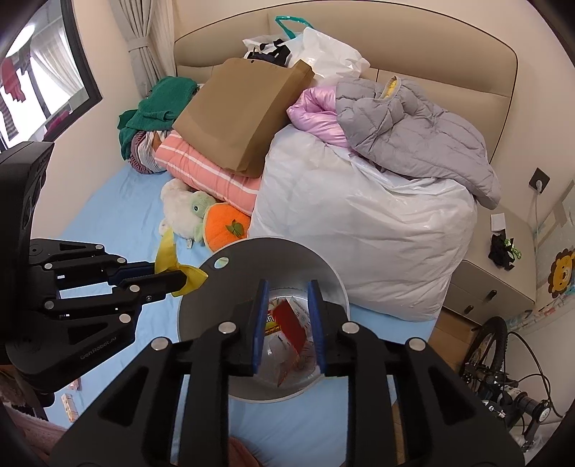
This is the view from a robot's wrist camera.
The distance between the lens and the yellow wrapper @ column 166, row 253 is 6 inches.
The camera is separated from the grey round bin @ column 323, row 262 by 11 inches.
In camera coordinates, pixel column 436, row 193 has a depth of 12 inches.
